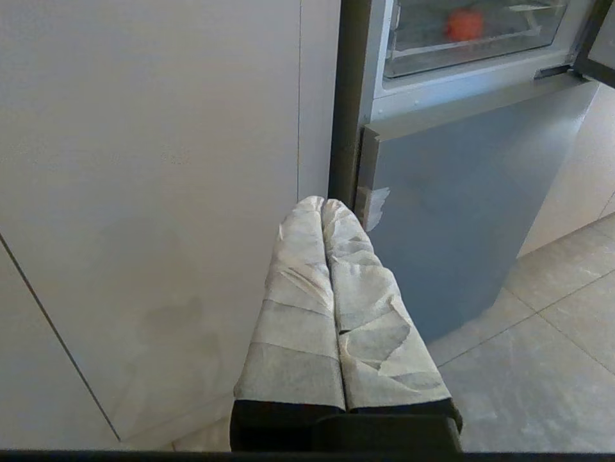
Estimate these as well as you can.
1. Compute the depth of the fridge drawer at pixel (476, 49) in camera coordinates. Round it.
Close to 84 centimeters.
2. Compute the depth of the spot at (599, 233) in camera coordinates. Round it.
Close to 168 centimeters.
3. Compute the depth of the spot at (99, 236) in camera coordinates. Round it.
Close to 57 centimeters.
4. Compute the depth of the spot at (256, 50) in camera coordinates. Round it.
Close to 57 centimeters.
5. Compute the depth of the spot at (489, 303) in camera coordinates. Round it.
Close to 137 centimeters.
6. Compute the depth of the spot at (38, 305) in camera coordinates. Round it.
Close to 57 centimeters.
